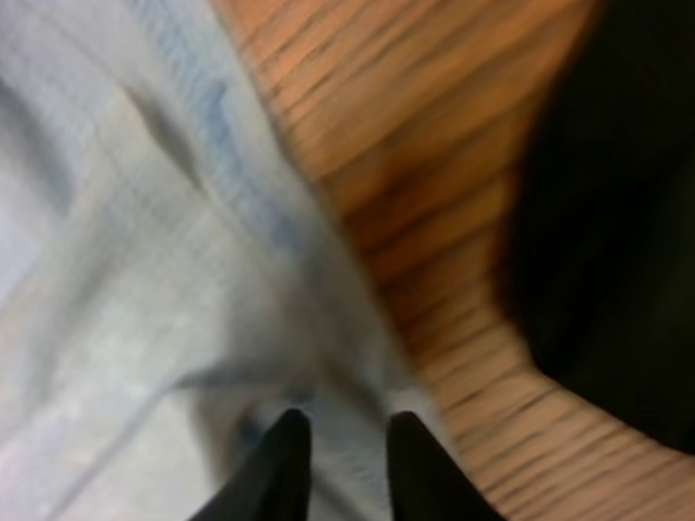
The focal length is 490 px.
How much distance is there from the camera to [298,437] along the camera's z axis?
8.2cm

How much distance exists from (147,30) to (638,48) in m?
0.095

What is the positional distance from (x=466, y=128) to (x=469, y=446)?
73 mm

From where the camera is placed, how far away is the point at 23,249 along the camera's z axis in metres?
0.110

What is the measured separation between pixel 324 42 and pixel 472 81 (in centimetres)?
3.0

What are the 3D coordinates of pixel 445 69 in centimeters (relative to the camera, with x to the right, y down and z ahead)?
(1.9, -3.8, 9.6)

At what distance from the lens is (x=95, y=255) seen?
110mm

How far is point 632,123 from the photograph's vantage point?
0.291ft

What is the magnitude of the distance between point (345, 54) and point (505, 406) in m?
0.084

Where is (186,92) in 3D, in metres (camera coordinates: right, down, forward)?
(-0.033, -0.035, 0.100)

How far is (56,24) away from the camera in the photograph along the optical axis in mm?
99

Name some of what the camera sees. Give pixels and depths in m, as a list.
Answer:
- clothes [51,261]: 0.111 m
- black cloth [683,216]: 0.089 m

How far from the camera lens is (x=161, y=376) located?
0.378 feet

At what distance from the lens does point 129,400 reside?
0.385 ft

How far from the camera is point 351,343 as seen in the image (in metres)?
0.110

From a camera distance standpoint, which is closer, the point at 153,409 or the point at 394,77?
the point at 394,77
